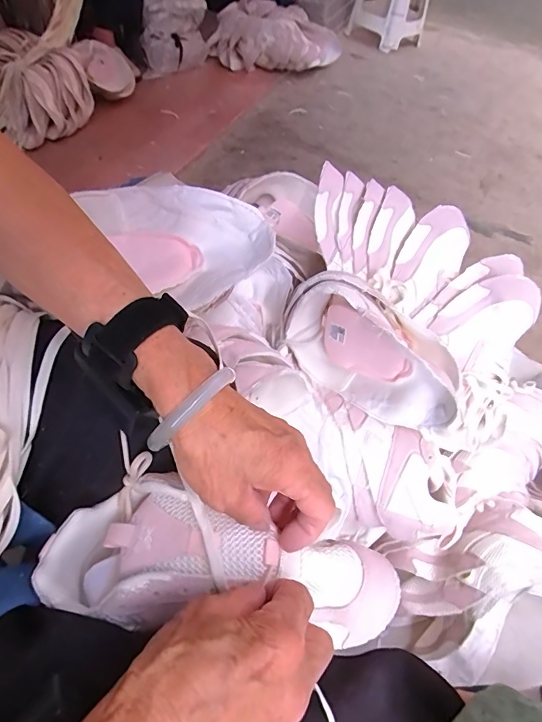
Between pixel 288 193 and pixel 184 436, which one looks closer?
pixel 184 436

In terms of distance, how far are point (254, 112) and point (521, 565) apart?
1.505m

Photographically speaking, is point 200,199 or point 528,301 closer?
point 200,199

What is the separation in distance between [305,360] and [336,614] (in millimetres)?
346

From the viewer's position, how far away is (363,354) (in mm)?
529

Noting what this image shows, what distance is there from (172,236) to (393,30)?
95.76 inches

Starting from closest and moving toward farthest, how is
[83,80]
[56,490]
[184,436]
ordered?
[184,436] → [56,490] → [83,80]

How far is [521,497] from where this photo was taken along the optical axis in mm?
584

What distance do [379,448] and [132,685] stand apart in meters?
0.364

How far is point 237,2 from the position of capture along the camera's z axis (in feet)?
5.700

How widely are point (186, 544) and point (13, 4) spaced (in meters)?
2.072

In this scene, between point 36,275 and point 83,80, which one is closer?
point 36,275

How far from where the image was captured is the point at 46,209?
9.68 inches

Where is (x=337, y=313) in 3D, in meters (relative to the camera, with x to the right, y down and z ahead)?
(0.081, -0.058, 0.522)

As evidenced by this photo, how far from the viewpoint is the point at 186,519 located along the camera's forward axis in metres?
0.296

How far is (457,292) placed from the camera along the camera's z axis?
0.541 metres

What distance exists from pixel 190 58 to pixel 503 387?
1.724 metres

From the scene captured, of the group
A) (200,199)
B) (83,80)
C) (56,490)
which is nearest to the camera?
(56,490)

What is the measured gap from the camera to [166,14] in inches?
59.67

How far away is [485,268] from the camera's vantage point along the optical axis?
21.69 inches

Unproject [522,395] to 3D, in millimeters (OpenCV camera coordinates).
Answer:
(382, 52, 652)

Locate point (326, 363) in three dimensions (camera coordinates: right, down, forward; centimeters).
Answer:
(7.7, 0.4, 59.4)

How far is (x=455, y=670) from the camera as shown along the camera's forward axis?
0.548 meters
